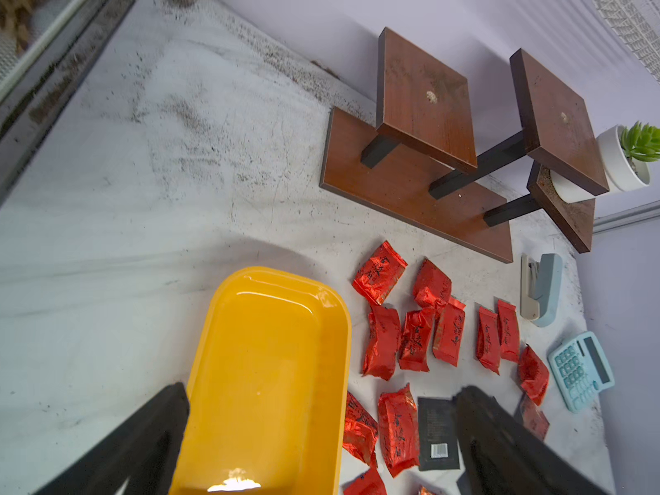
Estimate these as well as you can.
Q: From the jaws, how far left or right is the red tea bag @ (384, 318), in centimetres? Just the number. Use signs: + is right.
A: 9.0
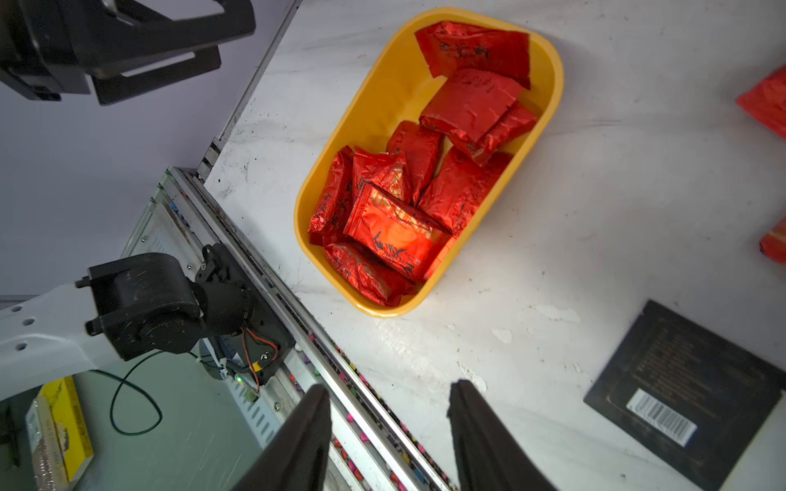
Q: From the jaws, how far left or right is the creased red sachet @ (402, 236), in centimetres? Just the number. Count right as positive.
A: 1.2
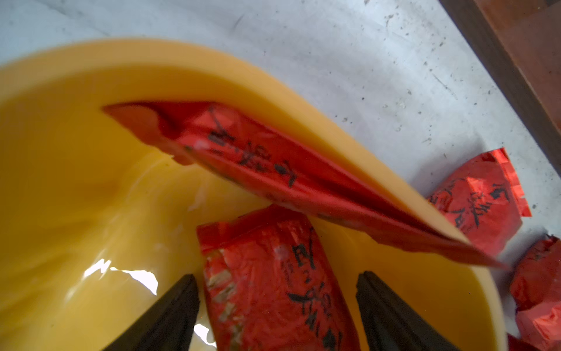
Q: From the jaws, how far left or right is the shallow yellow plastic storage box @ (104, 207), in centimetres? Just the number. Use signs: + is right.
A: -7.3
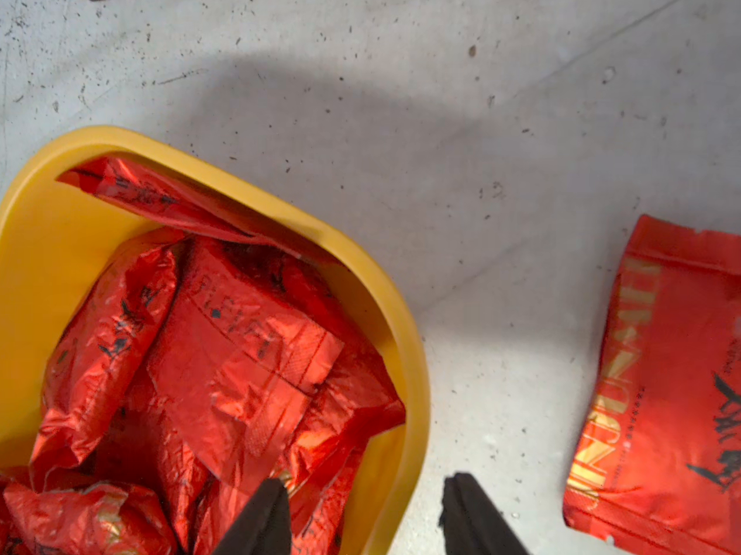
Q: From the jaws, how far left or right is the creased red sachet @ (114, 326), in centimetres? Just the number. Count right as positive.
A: -8.6
